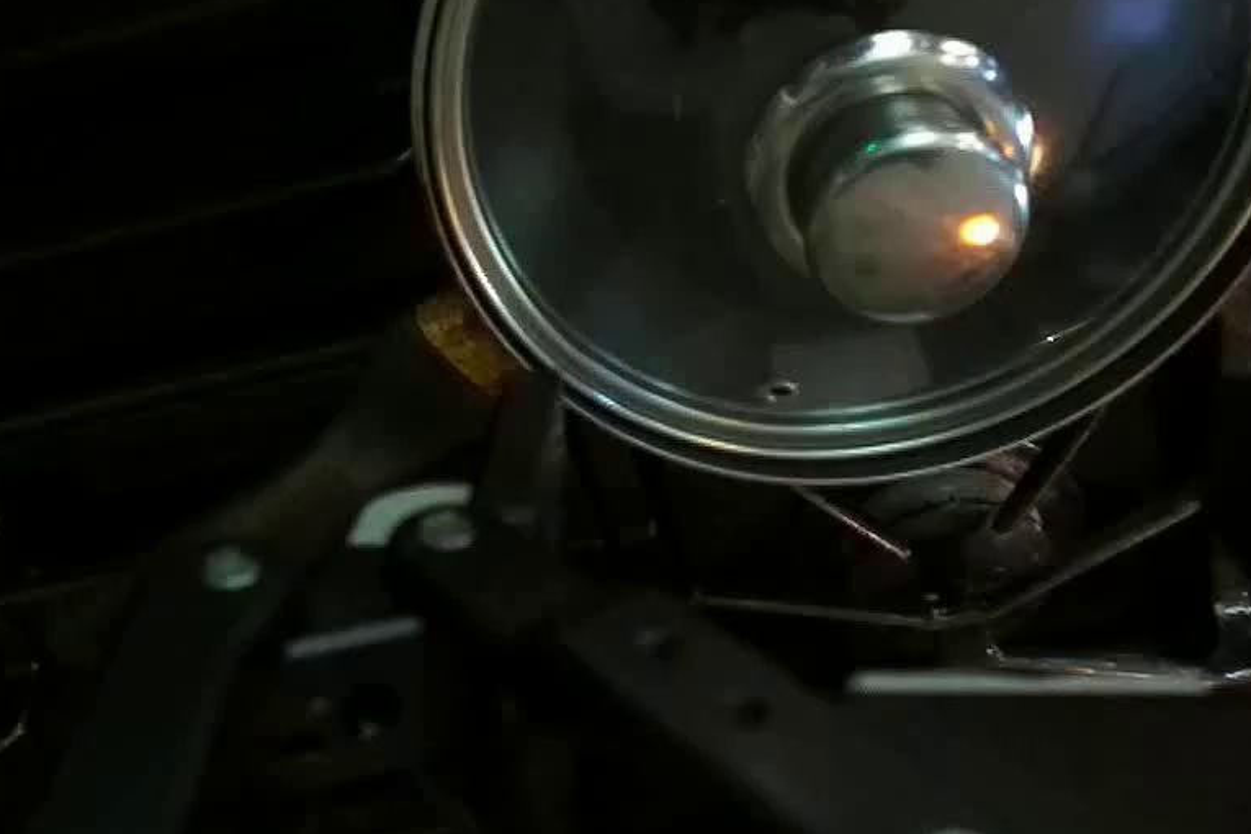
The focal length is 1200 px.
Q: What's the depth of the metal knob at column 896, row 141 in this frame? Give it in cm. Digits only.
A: 22.8
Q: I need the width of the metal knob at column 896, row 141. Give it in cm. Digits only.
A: 5.8
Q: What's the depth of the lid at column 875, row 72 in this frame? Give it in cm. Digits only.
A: 24.2
